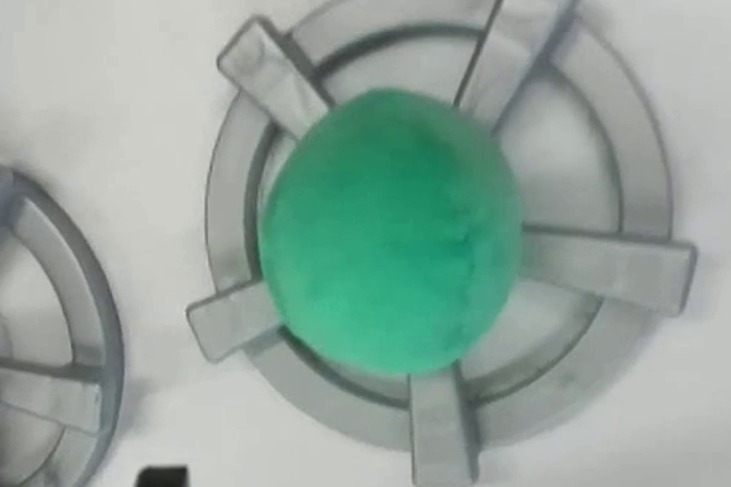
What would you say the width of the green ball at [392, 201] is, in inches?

roughly 2.5 in

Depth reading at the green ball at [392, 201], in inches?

roughly 9.9 in

